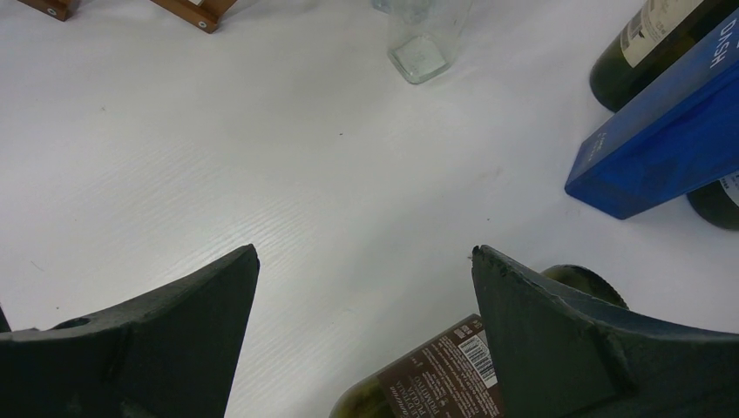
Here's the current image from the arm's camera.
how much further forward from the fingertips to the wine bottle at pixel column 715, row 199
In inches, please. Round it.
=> ~5 in.
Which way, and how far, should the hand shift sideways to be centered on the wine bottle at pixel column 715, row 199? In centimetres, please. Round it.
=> Right 29 cm.
